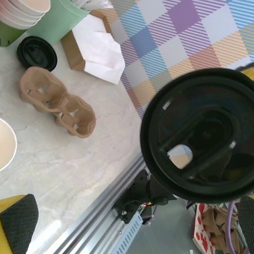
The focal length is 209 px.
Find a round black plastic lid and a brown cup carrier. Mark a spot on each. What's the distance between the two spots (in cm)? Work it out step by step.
Round black plastic lid: at (213, 135), depth ≈ 13.5 cm
Brown cup carrier: at (57, 103), depth ≈ 48.4 cm
Difference across the image ≈ 24.2 cm
Depth difference = 48.4 − 13.5 = 34.9 cm
Total distance = √(difference across the image² + depth difference²) = √(24.2² + 34.9²) = 42.5 cm
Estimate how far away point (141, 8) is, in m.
0.762
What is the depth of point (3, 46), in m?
0.447
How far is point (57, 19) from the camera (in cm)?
51.1
